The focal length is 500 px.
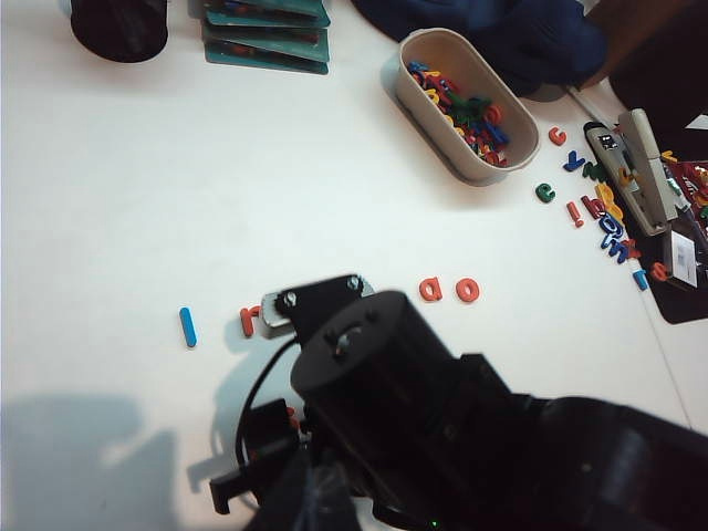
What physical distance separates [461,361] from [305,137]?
36.6cm

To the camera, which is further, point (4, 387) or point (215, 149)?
point (215, 149)

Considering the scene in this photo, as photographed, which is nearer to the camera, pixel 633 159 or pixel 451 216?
pixel 451 216

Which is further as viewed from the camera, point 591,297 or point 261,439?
point 591,297

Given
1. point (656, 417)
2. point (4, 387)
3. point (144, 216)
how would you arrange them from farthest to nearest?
point (144, 216)
point (4, 387)
point (656, 417)

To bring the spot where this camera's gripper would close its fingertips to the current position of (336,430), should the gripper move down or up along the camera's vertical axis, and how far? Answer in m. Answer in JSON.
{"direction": "down", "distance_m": 0.025}

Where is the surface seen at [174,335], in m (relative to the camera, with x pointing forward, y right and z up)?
(0.394, -0.148, -0.054)

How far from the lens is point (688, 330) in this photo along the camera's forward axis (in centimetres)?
60.4

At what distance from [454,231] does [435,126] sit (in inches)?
4.65

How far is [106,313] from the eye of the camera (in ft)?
1.26

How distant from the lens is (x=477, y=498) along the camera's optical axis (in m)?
0.18

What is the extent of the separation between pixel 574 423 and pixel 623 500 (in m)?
0.03

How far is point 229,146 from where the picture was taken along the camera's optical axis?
0.48 meters

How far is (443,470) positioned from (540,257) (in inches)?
16.85

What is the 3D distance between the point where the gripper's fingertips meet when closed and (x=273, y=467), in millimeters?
207

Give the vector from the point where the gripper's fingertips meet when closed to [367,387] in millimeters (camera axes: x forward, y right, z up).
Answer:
(85, 11, -6)

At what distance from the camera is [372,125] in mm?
553

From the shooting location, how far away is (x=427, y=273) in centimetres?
50.2

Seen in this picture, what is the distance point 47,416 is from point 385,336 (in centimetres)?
28.6

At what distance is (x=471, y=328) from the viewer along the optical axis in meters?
0.50

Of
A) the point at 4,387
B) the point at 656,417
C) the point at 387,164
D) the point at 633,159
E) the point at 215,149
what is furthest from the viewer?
the point at 633,159

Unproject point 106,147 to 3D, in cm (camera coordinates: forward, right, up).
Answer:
(43.5, -22.1, 10.3)

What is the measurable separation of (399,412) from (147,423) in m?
0.26

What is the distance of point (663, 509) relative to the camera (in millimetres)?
154

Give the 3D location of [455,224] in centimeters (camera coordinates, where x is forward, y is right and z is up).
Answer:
(54.1, 9.9, 4.6)

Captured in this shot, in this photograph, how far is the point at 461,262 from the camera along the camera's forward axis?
0.52 meters

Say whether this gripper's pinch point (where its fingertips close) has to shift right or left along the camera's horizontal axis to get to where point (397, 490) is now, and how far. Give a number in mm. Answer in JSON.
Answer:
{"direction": "right", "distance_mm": 22}
